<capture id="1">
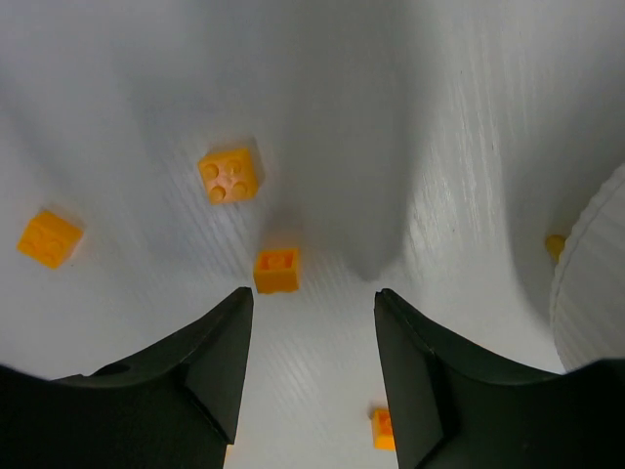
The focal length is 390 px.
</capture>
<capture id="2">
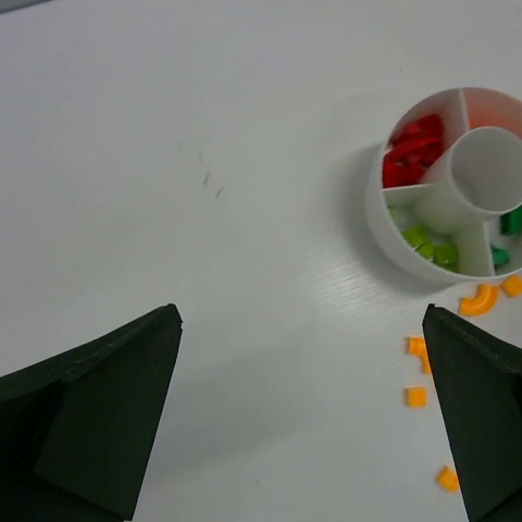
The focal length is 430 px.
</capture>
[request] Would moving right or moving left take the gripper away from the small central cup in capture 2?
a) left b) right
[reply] a) left
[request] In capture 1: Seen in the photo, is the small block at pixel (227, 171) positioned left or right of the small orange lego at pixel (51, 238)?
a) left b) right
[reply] b) right
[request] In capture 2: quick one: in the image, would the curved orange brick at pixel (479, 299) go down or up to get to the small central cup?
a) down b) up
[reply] b) up
